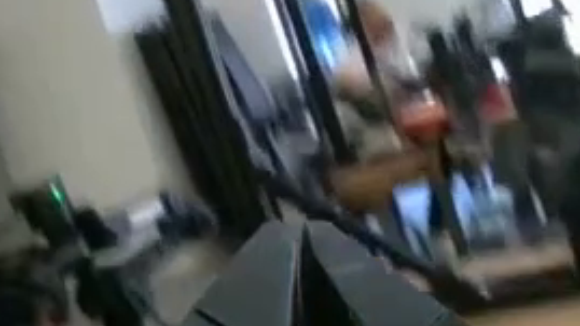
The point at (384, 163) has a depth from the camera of 193 centimeters.
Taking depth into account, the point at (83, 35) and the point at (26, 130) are 70 centimeters apart.
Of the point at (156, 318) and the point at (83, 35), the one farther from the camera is the point at (83, 35).
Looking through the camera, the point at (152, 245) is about 104 centimeters away.
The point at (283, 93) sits 236 centimeters from the camera.
